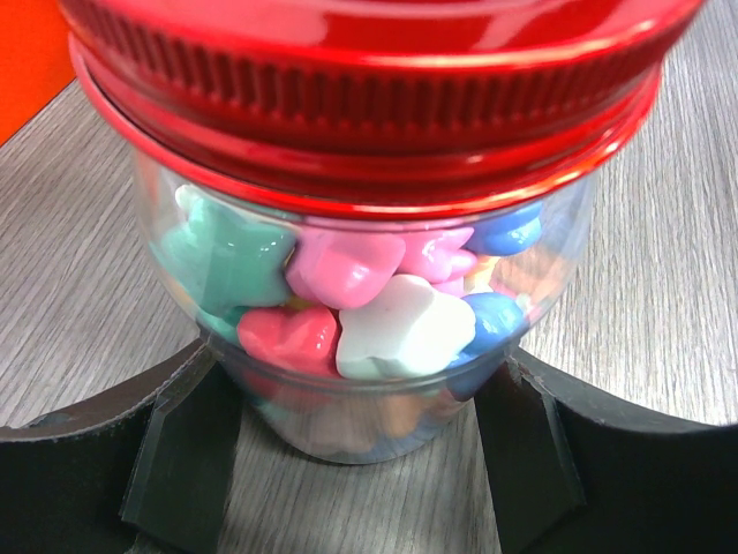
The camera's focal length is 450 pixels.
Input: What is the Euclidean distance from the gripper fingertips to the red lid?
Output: Distance from the fingertips to the red lid: 4.3 in.
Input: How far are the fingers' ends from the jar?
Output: The jar lies roughly 4.0 in from the fingertips.
